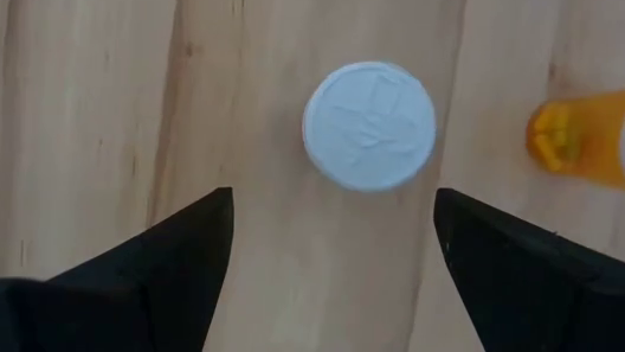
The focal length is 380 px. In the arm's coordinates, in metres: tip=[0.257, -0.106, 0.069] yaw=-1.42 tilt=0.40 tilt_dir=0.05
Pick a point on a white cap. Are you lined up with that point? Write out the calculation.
White cap: pixel (369, 126)
Going straight down, the gripper lands at: (319, 188)
Gap right in the picture ≈ 0.010 m
Gap up in the picture ≈ 0.024 m
Picture right, in the arm's axes = (cos(yaw), sin(yaw)) = (cos(-1.42), sin(-1.42)) = (0.150, -0.989)
Picture up, in the arm's axes = (-sin(yaw), cos(yaw)) = (0.989, 0.150)
Move = gap right * picture right + gap up * picture up = 0.010 * (0.150, -0.989) + 0.024 * (0.989, 0.150) = (0.025, -0.006) m
Goal = tip + move = (0.257, -0.106) + (0.025, -0.006) = (0.282, -0.112) m
Distance to move = sqrt(0.025^2 + (-0.006)^2) = 0.026 m
Lined up (within 0.02 m)? 0.026 >= 0.02, so no
